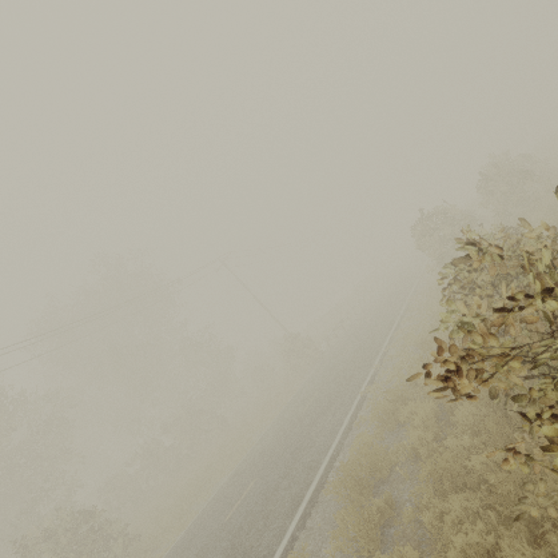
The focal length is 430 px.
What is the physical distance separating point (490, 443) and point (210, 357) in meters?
31.8

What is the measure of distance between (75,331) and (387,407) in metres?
32.1

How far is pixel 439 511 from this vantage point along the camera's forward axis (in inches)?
237

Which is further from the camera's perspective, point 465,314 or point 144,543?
point 144,543

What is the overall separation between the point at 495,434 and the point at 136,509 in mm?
26761

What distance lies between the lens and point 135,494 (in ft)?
93.8

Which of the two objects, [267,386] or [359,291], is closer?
[267,386]

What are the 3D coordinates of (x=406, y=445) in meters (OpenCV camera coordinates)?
(2.53, 3.23, 8.24)

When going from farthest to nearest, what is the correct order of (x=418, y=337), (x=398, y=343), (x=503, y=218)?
(x=503, y=218) → (x=398, y=343) → (x=418, y=337)

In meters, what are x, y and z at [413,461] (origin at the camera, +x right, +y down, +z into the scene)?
(2.61, 3.47, 8.09)

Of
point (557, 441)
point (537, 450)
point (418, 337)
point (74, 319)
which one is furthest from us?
point (74, 319)

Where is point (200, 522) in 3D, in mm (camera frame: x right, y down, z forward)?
(-2397, 7834, 14497)

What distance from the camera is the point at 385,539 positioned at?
6645 millimetres

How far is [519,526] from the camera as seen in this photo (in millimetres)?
4754

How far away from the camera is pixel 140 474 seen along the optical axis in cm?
2901

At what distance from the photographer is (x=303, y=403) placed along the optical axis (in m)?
19.0

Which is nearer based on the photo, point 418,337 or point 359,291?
point 418,337

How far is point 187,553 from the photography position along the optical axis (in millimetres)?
12523

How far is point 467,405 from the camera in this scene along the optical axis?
7323 mm

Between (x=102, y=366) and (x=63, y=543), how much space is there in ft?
63.1

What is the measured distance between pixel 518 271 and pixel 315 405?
1264cm

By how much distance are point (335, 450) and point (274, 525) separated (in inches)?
95.7
